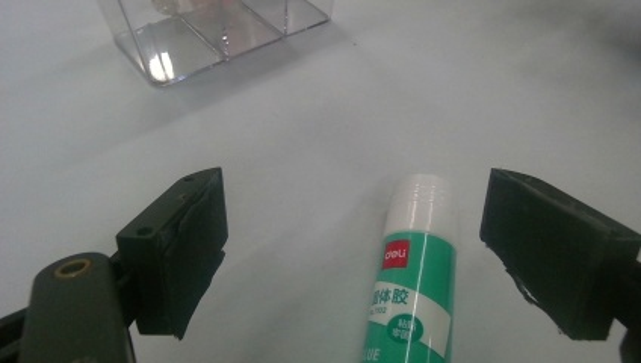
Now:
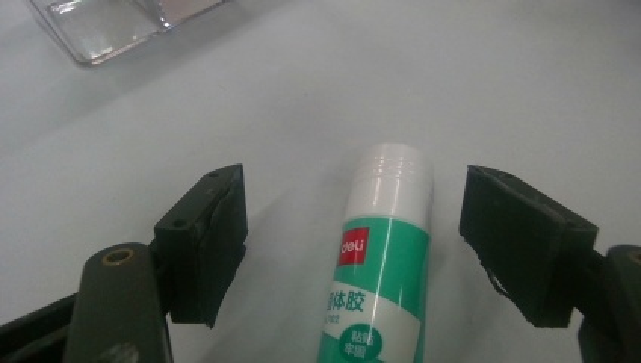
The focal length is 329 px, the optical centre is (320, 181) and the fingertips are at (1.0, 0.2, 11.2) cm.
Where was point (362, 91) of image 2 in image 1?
[394, 128]
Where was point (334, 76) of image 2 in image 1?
[370, 113]
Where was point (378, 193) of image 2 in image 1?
[415, 213]
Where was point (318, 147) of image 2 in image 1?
[356, 173]
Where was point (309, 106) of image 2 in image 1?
[348, 137]
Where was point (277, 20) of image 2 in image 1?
[321, 60]
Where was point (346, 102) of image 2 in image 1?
[381, 136]
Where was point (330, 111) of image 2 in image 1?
[366, 142]
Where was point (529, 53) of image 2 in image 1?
[538, 104]
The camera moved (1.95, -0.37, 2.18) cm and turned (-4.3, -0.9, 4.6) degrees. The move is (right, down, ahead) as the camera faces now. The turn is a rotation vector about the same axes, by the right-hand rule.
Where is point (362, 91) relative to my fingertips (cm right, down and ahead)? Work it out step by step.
In image 1: (394, 128)
Lens distortion: small
Corrected for the turn = (394, 128) rotated by (4.3, 0.9, -4.6) degrees = (395, 96)
Shift in x = 395 − 362 = 33 px
Pixels from centre = 395 − 320 = 75 px
Depth = (focal length × move right − pixels from centre × move ahead) / shift = (329 × 1.95 − 75 × 2.18) / 33 = (641.55 − 163.5) / 33 = 478.05 / 33 = 14.5 cm
Right of the camera = (x − centre x) × depth / focal length = (362 − 320) × 14.5 / 329 = 1.9 cm
Down from the camera = (y − centre y) × depth / focal length = (91 − 181) × 14.5 / 329 = -4.0 cm
From the fingertips = (right, down, depth) − fingertips = (1.9, -4.0, 14.5) − (1.0, 0.2, 11.2) = (0.9, -4.2, 3.3) cm
Between the fingers? no
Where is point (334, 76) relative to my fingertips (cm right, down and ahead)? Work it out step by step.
In image 1: (370, 113)
Lens distortion: small
Corrected for the turn = (370, 113) rotated by (4.3, 0.9, -4.6) degrees = (370, 83)
Shift in x = 370 − 334 = 36 px
Pixels from centre = 370 − 320 = 50 px
Depth = (focal length × move right − pixels from centre × move ahead) / shift = (329 × 1.95 − 50 × 2.18) / 36 = (641.55 − 109) / 36 = 532.55 / 36 = 14.8 cm
Right of the camera = (x − centre x) × depth / focal length = (334 − 320) × 14.8 / 329 = 0.6 cm
Down from the camera = (y − centre y) × depth / focal length = (76 − 181) × 14.8 / 329 = -4.7 cm
From the fingertips = (right, down, depth) − fingertips = (0.6, -4.7, 14.8) − (1.0, 0.2, 11.2) = (-0.4, -4.9, 3.6) cm
Between the fingers? no
